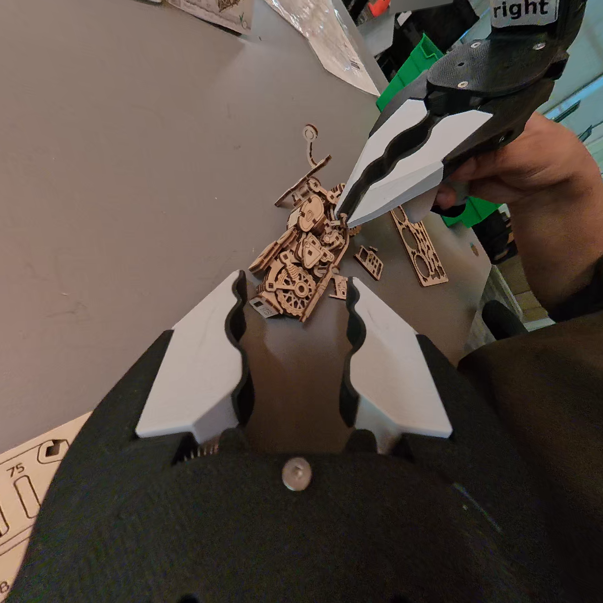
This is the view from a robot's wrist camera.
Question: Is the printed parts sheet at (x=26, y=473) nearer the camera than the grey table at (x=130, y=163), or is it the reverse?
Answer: Closer: the printed parts sheet

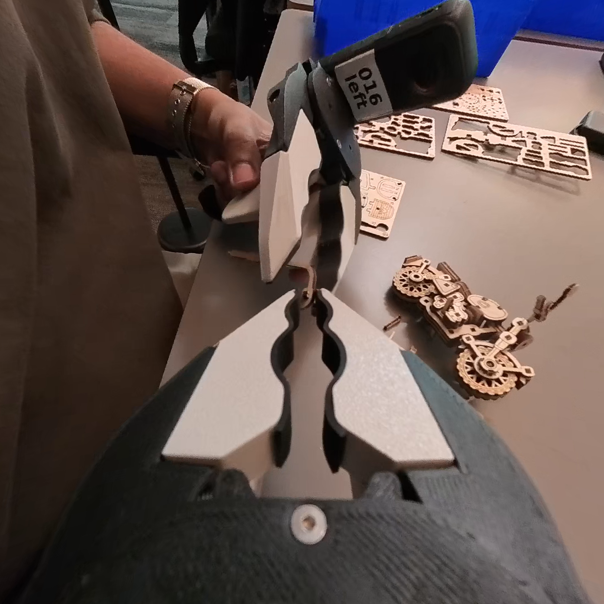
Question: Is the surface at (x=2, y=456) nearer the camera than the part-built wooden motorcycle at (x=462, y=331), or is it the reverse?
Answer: Closer: the surface at (x=2, y=456)

